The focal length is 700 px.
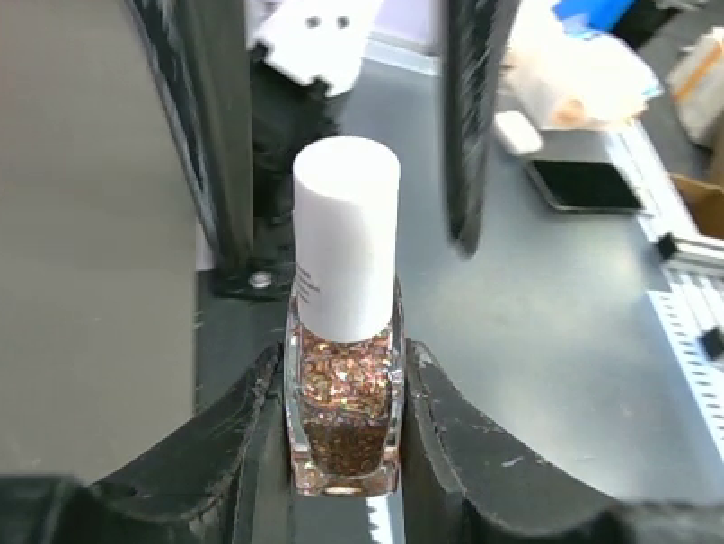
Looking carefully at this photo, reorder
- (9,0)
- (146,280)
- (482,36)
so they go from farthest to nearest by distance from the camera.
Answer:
(9,0) → (146,280) → (482,36)

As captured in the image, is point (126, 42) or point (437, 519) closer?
point (437, 519)

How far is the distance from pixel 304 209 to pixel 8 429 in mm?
377

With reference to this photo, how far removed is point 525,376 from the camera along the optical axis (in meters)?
0.595

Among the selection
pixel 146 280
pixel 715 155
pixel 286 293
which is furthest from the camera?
pixel 715 155

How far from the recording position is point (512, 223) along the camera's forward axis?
2.353 ft

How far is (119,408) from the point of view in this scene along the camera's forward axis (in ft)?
1.443

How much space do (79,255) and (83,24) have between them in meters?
0.271

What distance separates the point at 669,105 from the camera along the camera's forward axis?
3.069 meters

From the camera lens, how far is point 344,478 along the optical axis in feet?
0.415

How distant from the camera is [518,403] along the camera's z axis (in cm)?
57.4

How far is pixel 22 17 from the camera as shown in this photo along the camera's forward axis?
616 mm

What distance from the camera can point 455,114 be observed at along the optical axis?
0.352 feet

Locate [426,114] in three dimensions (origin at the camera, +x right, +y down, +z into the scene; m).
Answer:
(0.071, -0.175, 0.778)

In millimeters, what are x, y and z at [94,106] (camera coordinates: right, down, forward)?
(-227, -140, 587)

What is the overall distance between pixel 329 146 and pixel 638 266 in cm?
72.2

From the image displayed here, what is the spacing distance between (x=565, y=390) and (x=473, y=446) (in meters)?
0.544

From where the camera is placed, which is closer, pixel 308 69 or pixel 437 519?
pixel 437 519

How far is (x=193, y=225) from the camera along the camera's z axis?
553 millimetres

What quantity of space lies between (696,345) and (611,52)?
16.34 inches

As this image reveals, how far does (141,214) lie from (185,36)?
0.460 m

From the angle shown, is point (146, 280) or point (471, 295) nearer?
point (146, 280)

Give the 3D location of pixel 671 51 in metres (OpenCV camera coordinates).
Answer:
(1.502, -1.075, 3.429)
